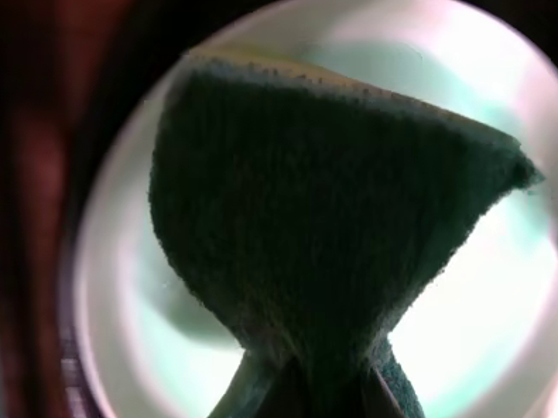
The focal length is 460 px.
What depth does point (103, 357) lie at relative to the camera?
14.1 centimetres

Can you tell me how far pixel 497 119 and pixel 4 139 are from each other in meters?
0.157

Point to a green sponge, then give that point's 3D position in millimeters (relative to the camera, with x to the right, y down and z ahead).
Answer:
[325, 233], at (9, 5, 91)

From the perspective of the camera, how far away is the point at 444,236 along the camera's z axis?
3.71 inches

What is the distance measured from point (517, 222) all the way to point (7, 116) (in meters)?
0.176

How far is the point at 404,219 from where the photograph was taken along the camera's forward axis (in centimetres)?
9.2

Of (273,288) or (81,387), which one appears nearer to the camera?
(273,288)

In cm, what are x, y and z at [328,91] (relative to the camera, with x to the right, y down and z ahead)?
(1.0, -2.3, 9.0)

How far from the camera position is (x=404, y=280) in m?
0.092

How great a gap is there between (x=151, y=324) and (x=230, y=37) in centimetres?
9.2

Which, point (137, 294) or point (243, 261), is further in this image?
point (137, 294)

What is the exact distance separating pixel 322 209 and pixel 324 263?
1.1 centimetres

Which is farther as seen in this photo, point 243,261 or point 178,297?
point 178,297

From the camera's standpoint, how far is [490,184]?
9.5cm

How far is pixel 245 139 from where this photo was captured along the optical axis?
0.302 ft

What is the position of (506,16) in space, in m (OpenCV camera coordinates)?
(0.083, -0.071, 0.160)

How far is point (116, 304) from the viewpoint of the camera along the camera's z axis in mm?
145

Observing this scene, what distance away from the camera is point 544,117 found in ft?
0.505
